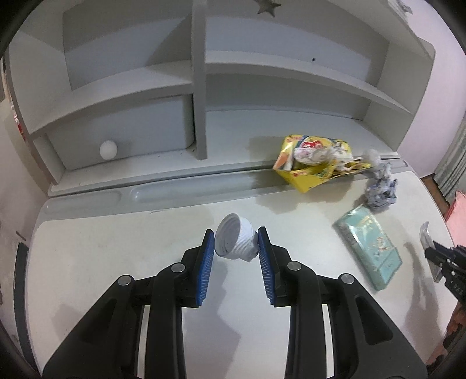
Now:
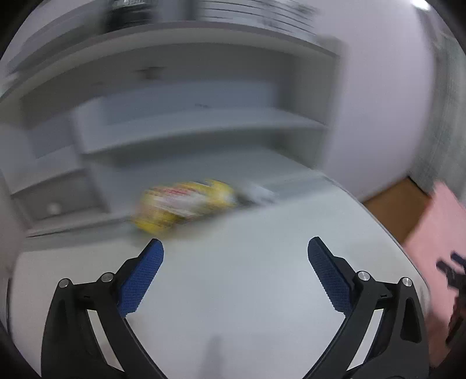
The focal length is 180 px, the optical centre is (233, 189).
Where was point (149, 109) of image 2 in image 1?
[255, 44]
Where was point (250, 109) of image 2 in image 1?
[348, 76]
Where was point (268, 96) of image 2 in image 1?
[363, 68]
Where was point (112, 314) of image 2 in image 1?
on the gripper
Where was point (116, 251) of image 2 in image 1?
[229, 217]
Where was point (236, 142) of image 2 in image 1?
[329, 105]
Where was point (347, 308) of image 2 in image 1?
on the gripper
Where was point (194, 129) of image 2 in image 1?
[329, 77]
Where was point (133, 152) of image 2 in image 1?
[222, 90]
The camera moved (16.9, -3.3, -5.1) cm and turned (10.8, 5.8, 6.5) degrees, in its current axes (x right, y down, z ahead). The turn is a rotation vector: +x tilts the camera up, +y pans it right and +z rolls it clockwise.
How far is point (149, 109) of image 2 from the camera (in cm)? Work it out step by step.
Match in image 1: (255, 44)
Lens distortion: too large to triangulate
Depth by eye ≈ 33.2 cm
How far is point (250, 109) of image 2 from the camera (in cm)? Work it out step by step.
Match in image 1: (348, 76)
Lens distortion: too large to triangulate
Depth by eye ≈ 42.0 cm
